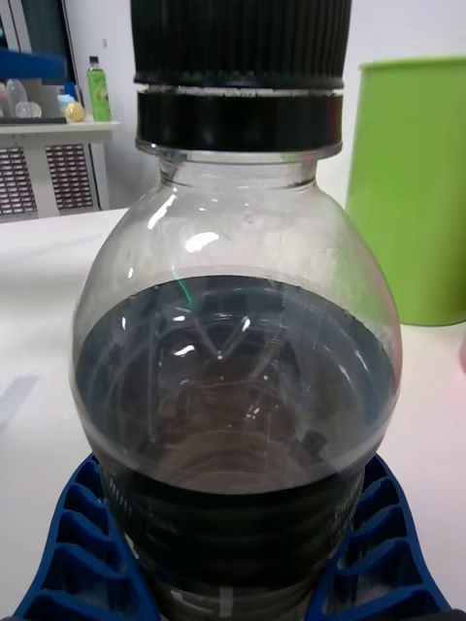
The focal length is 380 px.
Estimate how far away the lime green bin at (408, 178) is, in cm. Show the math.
Real span ≈ 21.9 cm
Edges: (406, 60), (406, 322)
Span in the image = 322 - 60 = 262 px
Distance = focal length * real span / span in the image = 380 * 21.9 / 262 = 31.8 cm
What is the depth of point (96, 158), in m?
2.838
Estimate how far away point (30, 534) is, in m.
0.194
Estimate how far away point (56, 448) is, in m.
0.242
